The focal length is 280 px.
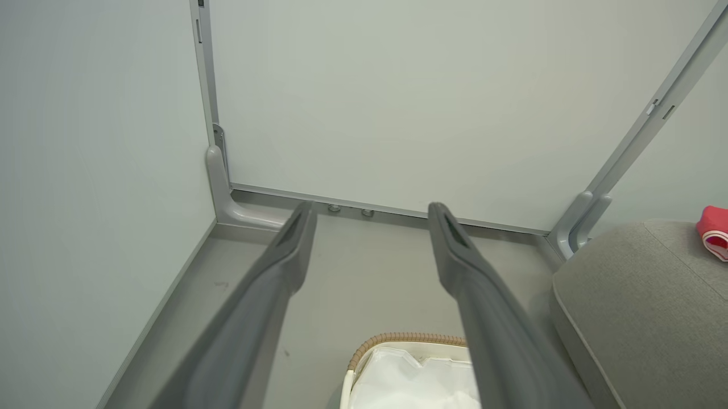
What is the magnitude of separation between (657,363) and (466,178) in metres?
0.475

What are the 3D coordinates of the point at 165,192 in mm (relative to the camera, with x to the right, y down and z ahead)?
(-299, -2, 403)

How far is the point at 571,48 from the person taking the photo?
53.6 centimetres

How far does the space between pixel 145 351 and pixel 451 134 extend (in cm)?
73.0

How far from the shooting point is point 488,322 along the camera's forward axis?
62mm

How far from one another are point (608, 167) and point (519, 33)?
45.0 centimetres

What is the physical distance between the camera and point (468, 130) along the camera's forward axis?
2.092ft

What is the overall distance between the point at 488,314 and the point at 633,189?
98.5 cm

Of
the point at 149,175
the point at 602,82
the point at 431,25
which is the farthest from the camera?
the point at 602,82

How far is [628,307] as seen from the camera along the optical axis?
1.412 feet

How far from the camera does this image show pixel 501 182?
72.2cm

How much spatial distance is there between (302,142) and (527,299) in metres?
0.684

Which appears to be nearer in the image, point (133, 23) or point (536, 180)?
point (133, 23)

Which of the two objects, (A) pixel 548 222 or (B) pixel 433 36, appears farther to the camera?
(A) pixel 548 222

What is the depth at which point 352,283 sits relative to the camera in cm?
63.9

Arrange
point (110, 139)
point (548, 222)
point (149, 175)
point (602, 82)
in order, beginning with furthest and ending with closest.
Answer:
point (548, 222), point (602, 82), point (149, 175), point (110, 139)

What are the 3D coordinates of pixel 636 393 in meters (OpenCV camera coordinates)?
(0.413, 0.308, 0.393)

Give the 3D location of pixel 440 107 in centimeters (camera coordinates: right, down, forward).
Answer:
(16.3, -18.9, 60.5)

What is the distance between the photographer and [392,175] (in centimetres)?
70.3

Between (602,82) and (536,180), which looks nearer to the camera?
(602,82)

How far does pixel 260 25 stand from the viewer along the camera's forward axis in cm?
50.6

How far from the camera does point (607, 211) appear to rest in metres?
0.786

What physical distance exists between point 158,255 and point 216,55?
0.387 metres
